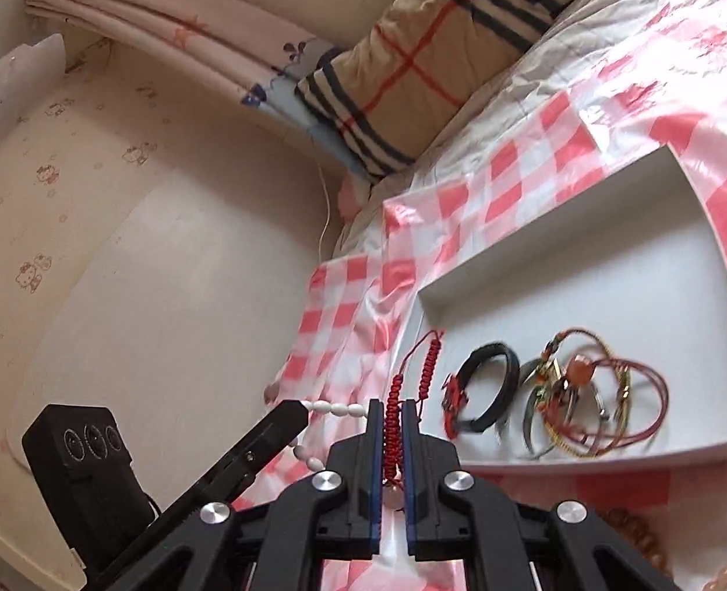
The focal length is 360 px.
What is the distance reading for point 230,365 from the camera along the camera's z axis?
877 mm

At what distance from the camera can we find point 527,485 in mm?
174

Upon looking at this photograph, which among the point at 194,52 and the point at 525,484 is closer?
the point at 525,484

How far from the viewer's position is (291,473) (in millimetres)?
460

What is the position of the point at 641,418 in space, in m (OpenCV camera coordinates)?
(0.138, 0.059, 0.131)

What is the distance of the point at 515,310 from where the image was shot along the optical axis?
272 millimetres

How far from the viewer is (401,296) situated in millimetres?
547

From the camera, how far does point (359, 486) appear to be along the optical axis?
0.249 feet

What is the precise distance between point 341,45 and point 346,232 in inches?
23.24

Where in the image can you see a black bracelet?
(487,379)

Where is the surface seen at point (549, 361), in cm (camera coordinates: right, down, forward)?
(11.5, 3.9, 19.9)

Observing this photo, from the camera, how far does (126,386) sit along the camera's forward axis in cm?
71.8

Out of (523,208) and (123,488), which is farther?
(523,208)

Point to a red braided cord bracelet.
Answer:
(395,429)

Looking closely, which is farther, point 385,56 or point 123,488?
point 385,56

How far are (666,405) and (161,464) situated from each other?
915mm

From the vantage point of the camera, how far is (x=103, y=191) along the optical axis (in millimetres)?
864

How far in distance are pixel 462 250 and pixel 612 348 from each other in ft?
0.960

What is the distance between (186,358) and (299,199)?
0.643m

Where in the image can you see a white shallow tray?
[710, 224]
